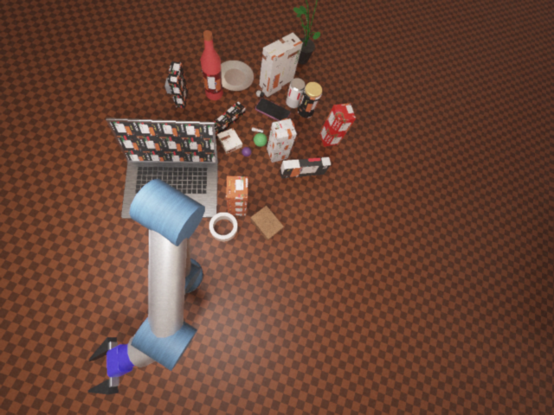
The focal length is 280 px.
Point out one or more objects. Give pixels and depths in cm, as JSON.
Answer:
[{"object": "box", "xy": [228, 118], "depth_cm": 118.3}]

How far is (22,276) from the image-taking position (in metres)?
0.933

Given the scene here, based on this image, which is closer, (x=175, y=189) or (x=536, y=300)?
(x=175, y=189)

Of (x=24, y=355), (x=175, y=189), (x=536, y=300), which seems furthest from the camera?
(x=536, y=300)

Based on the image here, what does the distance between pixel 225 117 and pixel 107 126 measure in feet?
1.563

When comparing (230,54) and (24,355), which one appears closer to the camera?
(24,355)

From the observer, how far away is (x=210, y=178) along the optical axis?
1.116m

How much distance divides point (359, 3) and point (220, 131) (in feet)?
3.775

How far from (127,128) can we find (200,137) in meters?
0.239

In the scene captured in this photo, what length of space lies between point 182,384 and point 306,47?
1450mm

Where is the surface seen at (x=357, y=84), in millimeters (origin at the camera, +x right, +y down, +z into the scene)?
(398, -612, 1384)

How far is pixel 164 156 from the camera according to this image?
1079 millimetres

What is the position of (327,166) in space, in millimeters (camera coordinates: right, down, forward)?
(205, -166, 1126)

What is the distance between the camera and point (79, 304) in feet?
3.053

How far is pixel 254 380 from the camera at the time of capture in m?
0.933

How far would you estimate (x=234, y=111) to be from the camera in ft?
3.923

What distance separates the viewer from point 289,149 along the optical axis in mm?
1122

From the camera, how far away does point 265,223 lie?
106.2 centimetres
